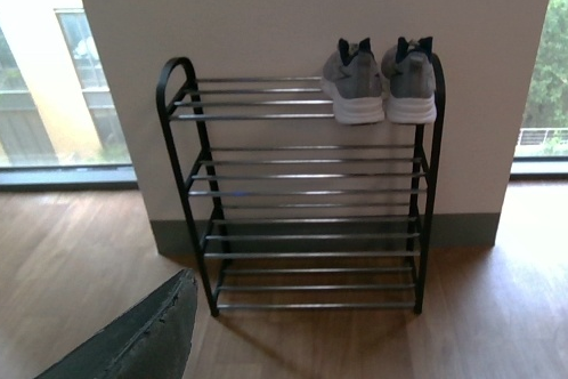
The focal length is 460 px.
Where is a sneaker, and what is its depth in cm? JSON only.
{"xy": [350, 78], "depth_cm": 73.9}
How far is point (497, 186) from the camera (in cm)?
111.6
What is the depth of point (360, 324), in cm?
100.4
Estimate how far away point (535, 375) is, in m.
0.90
